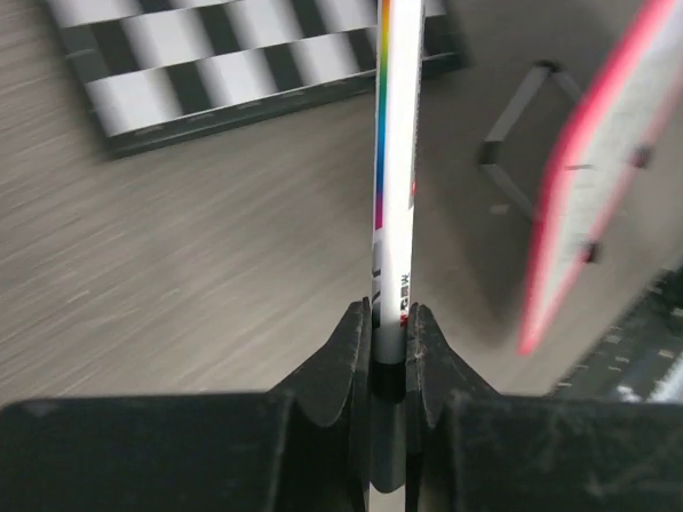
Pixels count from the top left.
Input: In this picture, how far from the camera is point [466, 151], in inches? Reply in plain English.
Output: The range from the camera to point [466, 151] is 18 inches.
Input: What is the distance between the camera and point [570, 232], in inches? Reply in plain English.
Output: The distance from the camera to point [570, 232] is 13 inches.
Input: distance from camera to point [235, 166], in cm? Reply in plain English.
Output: The estimated depth of point [235, 166] from the camera is 38 centimeters.
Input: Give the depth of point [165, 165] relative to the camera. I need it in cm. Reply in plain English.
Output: Point [165, 165] appears at a camera distance of 36 centimeters.
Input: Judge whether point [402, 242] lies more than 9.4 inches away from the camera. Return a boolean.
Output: false
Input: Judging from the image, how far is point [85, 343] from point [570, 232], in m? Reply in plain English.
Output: The direct distance between point [85, 343] and point [570, 232] works out to 0.34 meters.
